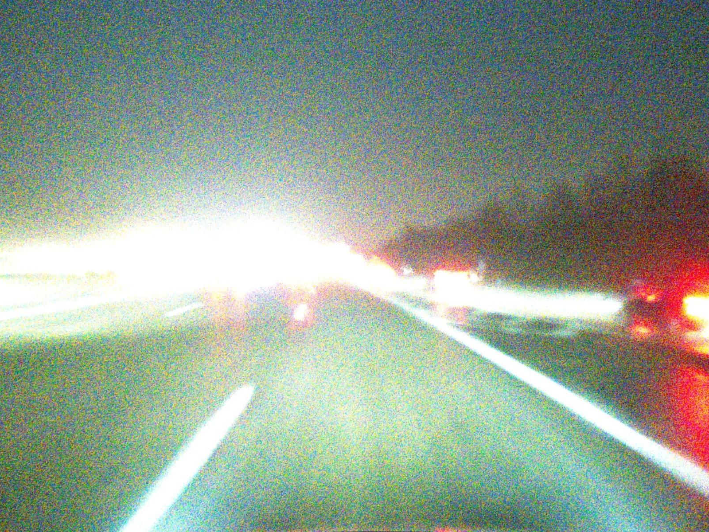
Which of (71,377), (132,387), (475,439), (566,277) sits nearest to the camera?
(475,439)

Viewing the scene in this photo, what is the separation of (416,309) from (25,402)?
60.0 ft

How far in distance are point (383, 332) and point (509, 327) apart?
4469mm

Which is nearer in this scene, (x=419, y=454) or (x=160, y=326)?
(x=419, y=454)

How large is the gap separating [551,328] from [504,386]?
9217mm

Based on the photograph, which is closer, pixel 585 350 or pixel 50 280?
pixel 585 350

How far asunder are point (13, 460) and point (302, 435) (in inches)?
92.4

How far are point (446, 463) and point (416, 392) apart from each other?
3184 millimetres

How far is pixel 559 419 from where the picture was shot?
7146 millimetres

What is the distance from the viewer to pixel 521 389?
29.7 feet

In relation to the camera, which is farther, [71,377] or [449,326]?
[449,326]

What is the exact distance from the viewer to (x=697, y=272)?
141 ft

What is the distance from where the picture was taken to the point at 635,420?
6.92 metres

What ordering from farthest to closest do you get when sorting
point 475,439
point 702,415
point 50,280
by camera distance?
1. point 50,280
2. point 702,415
3. point 475,439

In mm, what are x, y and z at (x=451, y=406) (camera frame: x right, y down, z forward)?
(1065, 1467, 7838)

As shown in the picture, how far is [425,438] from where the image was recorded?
6.33 metres

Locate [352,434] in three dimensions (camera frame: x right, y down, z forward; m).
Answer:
(-0.01, 1.49, 6.66)

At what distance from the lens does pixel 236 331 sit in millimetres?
15667

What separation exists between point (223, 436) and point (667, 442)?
3972 mm

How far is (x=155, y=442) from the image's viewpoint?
622cm

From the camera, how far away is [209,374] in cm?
998

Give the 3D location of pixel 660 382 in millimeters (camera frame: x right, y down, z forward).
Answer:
(4120, 1496, 9516)

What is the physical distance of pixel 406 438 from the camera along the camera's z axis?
644cm
